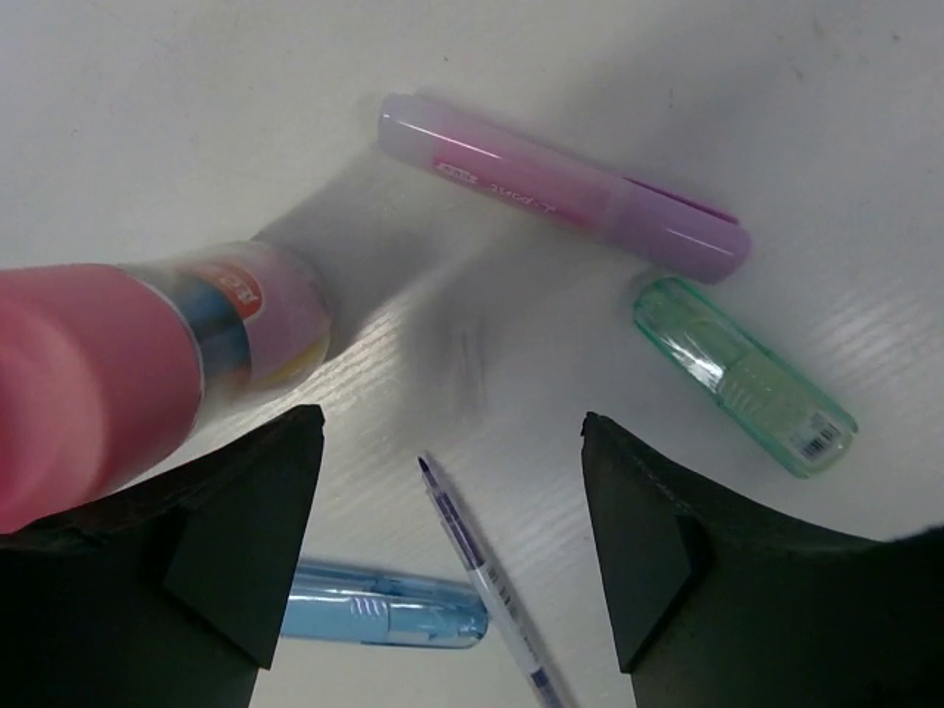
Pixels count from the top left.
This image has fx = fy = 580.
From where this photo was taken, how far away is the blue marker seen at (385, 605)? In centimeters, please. 21.2 cm
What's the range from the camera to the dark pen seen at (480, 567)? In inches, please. 8.5 in
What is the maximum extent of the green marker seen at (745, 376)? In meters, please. 0.084 m
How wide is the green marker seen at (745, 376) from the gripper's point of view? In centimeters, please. 2.3 cm
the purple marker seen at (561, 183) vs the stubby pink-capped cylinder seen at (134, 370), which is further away the purple marker
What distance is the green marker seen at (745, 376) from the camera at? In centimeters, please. 18.4 cm
